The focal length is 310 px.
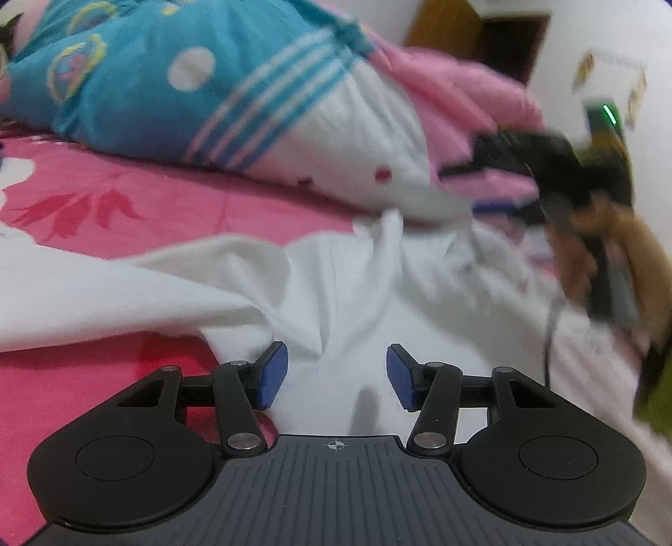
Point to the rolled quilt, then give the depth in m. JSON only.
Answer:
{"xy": [251, 105], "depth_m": 0.287}

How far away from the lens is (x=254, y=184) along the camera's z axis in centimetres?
35.8

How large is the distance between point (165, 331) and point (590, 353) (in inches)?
16.83

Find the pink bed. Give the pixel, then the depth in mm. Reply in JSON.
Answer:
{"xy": [125, 209], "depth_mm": 234}

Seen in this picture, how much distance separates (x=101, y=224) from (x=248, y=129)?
0.591 ft

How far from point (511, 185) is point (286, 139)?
318 mm

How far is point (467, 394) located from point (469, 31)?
2.810 m

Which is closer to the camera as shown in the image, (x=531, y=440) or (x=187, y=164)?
(x=531, y=440)

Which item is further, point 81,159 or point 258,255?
point 81,159

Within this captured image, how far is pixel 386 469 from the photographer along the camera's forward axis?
0.053 m

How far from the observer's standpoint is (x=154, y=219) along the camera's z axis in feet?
0.778

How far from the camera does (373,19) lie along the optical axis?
1.704 m

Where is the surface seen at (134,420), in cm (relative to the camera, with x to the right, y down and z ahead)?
(-4.9, 3.5, 5.8)

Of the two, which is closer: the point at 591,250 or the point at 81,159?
the point at 591,250

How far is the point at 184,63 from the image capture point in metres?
0.261

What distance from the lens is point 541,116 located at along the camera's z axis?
1.459 feet

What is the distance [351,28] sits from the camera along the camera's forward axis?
308mm

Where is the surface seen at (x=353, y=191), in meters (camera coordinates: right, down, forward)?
(0.018, -0.098, 0.357)

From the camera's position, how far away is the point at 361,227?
0.352m
